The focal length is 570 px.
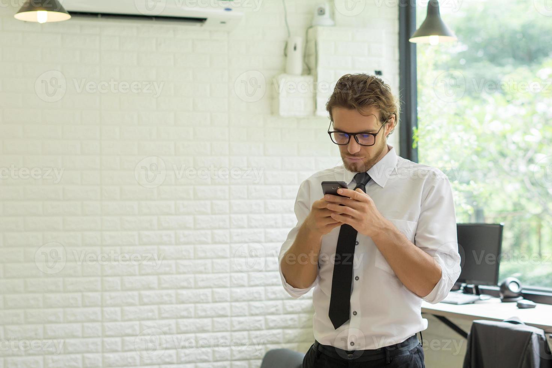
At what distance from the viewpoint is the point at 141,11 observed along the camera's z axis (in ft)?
10.8

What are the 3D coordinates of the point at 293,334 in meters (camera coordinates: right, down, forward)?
(0.12, 0.99, 3.73)

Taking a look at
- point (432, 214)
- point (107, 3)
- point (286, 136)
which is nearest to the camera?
point (432, 214)

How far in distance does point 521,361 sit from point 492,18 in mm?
2243

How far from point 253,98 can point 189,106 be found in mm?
419

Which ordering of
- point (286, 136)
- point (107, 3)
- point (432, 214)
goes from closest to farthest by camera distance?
1. point (432, 214)
2. point (107, 3)
3. point (286, 136)

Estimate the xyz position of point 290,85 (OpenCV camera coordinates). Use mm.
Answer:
(92, -626, 3637)

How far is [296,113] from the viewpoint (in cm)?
364

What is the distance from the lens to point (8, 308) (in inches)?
131

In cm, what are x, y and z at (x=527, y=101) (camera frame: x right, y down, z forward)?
(149, -49, 338)

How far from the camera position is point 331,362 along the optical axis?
5.61 ft

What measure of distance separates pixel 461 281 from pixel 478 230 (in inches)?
12.7

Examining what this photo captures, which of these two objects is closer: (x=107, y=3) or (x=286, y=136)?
(x=107, y=3)

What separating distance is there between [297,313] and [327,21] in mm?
1924

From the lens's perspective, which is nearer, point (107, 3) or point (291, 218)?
point (107, 3)

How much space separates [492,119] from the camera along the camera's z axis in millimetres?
3574

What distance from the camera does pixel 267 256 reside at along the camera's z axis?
371 centimetres

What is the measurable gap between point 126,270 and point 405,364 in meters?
2.23

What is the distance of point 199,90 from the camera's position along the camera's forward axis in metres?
3.62

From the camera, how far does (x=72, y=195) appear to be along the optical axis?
3.42 m

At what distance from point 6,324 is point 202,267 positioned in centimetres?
118

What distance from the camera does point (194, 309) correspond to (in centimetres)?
359
